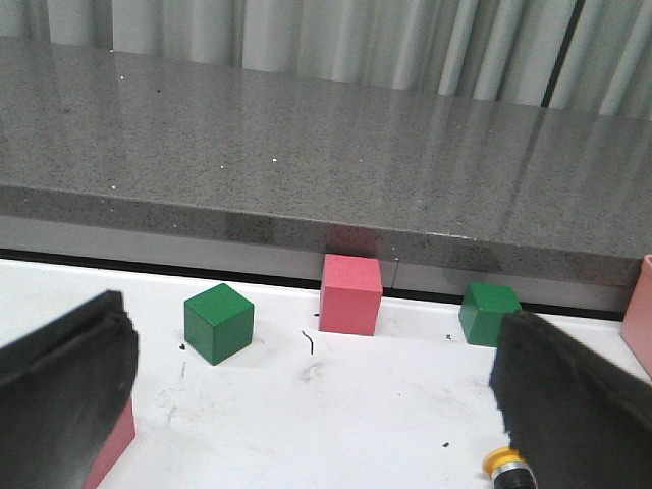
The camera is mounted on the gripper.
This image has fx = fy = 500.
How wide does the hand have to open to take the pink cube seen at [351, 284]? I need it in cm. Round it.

6cm

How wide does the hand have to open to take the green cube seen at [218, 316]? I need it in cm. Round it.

7cm

